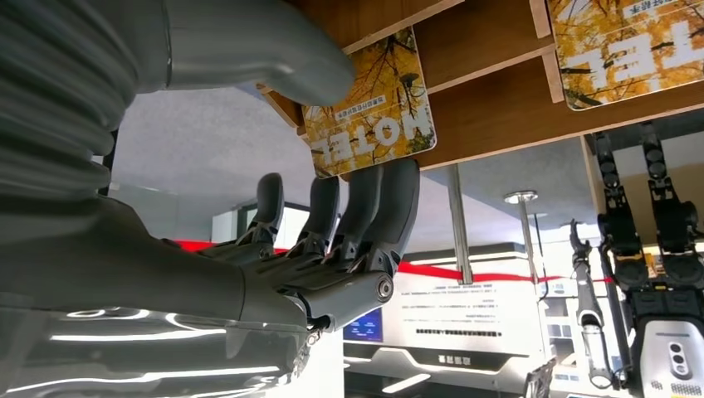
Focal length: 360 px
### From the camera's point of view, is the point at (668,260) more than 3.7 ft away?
yes

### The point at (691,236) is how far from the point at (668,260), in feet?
0.5 ft

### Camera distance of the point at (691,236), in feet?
5.0 ft

